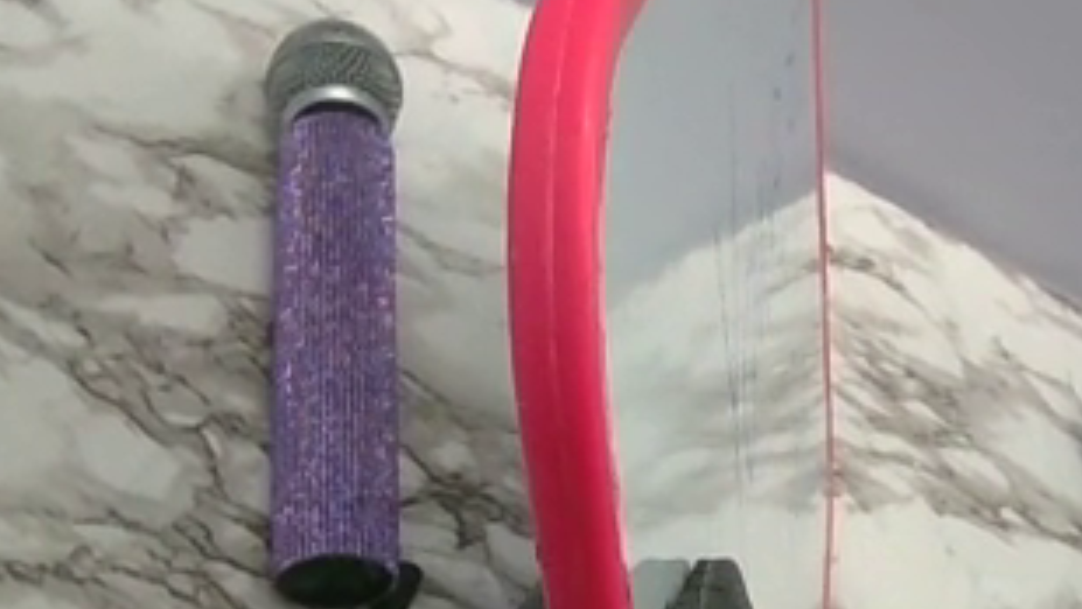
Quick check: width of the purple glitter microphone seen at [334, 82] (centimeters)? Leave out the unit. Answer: 3.8
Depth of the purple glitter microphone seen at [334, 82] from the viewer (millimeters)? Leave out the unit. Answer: 493
